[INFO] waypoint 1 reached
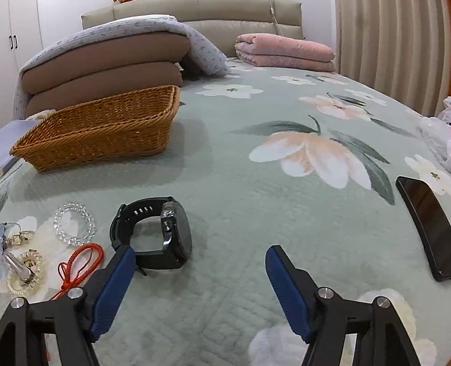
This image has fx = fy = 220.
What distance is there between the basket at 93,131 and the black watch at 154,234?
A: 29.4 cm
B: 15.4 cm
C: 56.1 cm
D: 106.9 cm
B
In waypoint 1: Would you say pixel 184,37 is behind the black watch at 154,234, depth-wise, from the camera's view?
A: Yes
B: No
A
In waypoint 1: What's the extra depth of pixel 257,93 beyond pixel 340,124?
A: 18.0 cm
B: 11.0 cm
A
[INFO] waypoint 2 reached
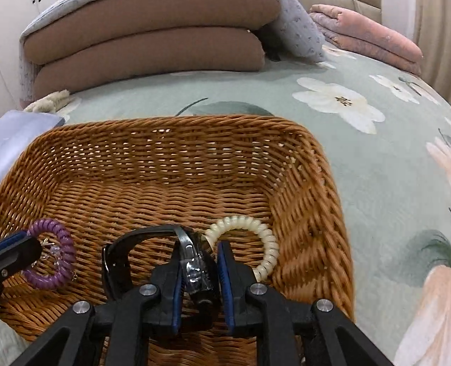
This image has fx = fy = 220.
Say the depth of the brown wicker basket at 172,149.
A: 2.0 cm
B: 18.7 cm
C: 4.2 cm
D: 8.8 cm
B
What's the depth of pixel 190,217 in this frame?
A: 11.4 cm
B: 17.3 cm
B
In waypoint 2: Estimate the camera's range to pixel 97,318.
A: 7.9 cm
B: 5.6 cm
B
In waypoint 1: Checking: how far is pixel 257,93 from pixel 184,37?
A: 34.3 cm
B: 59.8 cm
A
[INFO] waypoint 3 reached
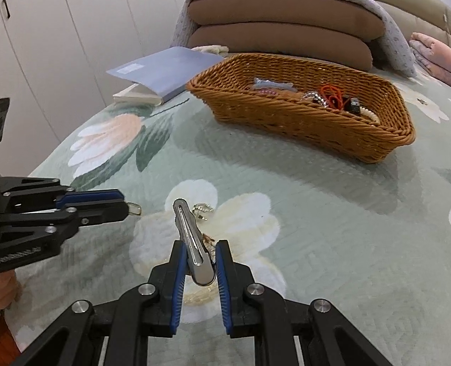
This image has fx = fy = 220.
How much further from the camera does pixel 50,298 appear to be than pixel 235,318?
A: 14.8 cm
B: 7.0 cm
B
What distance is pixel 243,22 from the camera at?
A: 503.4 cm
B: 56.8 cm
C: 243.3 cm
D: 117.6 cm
B
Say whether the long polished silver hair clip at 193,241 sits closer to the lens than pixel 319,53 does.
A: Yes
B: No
A
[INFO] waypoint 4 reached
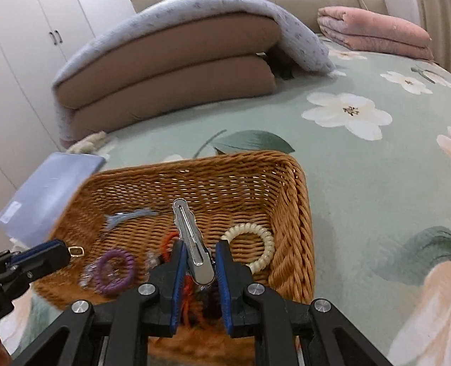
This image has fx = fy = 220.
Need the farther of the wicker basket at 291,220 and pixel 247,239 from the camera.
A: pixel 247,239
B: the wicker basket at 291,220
A
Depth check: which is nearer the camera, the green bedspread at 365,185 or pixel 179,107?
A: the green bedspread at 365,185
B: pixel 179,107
A
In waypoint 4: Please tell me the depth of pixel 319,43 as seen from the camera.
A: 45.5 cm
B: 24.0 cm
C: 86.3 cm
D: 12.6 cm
A
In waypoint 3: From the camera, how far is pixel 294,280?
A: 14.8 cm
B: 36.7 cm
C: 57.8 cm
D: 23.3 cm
A
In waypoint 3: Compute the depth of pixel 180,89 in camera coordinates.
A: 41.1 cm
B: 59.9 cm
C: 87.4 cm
A
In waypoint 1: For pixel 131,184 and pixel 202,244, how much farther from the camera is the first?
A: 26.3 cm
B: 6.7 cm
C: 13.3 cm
B
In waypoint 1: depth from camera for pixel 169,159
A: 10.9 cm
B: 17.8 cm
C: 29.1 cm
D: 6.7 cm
C
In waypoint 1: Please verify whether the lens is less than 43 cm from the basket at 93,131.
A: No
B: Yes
B
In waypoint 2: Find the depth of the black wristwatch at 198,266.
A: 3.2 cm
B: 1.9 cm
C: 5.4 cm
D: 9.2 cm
D
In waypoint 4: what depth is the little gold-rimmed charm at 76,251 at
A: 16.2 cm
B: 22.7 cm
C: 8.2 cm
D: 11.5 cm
B
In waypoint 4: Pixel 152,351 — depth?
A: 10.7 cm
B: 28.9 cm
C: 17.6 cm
A
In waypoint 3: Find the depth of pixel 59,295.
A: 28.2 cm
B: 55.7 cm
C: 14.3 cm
C
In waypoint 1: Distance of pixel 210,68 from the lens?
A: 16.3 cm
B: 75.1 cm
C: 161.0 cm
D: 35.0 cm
B
